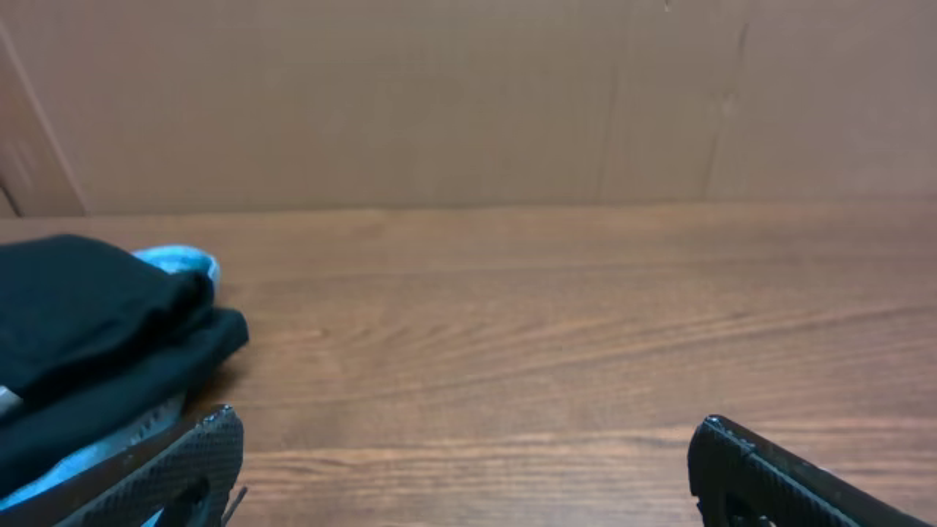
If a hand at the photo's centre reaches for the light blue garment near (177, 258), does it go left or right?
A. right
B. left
B.
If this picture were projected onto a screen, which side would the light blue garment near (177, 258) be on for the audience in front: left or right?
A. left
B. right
A.
